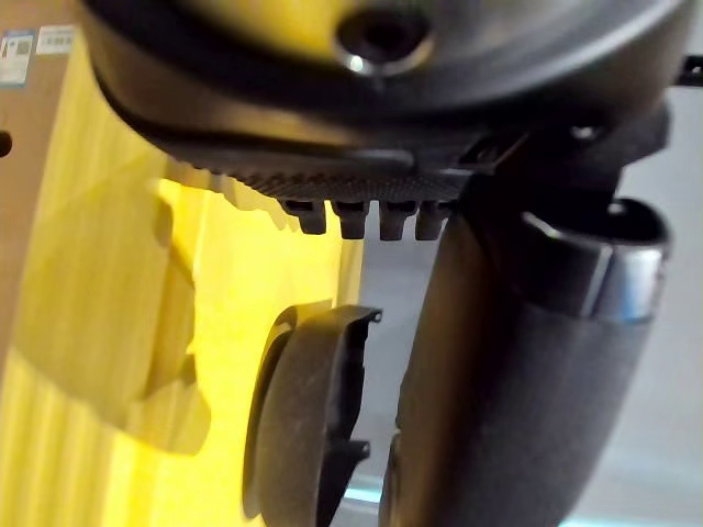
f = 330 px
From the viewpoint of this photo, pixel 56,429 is 3.3 inches away.
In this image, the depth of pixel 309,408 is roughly 6.4 inches.
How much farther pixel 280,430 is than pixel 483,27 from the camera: 4.8 inches.
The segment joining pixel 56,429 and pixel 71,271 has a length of 1.6 inches.
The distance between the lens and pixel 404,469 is 2.9 inches.
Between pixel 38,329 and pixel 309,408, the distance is 4.2 inches.
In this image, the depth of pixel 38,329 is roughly 3.3 inches.
